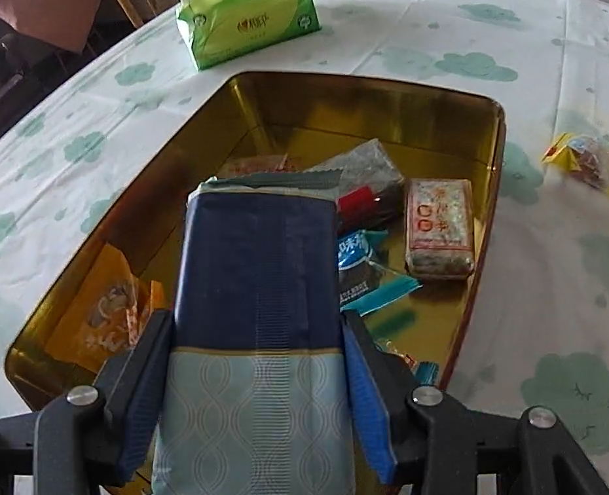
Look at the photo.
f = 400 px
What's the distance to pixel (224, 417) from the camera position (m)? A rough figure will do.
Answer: 0.09 m
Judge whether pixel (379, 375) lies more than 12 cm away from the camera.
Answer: no
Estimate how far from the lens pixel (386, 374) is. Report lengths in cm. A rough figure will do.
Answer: 9 cm
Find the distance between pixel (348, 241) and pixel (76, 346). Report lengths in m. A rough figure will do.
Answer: 0.14 m
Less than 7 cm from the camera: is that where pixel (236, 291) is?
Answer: no
